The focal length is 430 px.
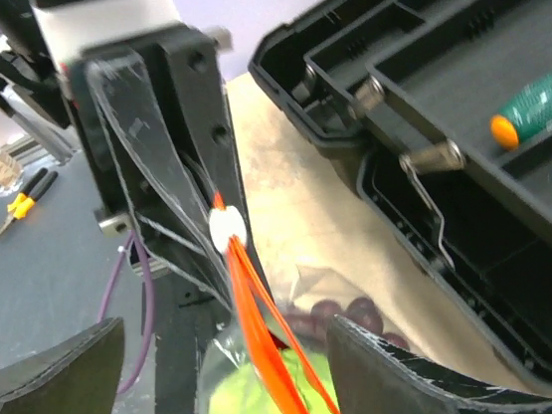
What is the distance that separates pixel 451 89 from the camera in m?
0.26

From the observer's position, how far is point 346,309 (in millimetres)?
395

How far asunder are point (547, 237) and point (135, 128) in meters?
0.18

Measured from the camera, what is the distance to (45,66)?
0.722 feet

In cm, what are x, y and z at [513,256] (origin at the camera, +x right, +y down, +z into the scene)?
(16.8, 3.5, 32.5)

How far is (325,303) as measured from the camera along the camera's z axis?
0.40 metres

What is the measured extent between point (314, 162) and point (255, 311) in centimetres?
37.5

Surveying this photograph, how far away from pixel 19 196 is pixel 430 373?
0.73 meters

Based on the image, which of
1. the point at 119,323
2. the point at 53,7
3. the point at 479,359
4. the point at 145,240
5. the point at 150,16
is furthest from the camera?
the point at 479,359

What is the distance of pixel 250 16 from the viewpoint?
2.045ft

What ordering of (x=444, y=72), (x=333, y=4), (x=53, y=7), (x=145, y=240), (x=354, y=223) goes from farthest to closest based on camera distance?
1. (x=333, y=4)
2. (x=354, y=223)
3. (x=444, y=72)
4. (x=145, y=240)
5. (x=53, y=7)

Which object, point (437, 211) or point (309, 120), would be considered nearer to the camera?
point (437, 211)

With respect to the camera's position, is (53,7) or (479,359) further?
(479,359)

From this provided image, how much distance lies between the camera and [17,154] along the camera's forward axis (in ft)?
2.57

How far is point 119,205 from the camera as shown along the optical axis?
0.21 m

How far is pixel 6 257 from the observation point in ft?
2.02

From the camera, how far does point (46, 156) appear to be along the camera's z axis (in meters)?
0.74

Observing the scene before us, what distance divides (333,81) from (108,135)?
0.21m

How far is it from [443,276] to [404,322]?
0.10 m

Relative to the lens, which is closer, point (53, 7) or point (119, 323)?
point (119, 323)

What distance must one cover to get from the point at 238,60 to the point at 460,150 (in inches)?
20.85

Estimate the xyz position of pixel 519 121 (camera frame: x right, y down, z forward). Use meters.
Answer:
(0.110, -0.039, 0.207)

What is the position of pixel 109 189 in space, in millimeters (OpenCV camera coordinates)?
(-82, -9, 206)
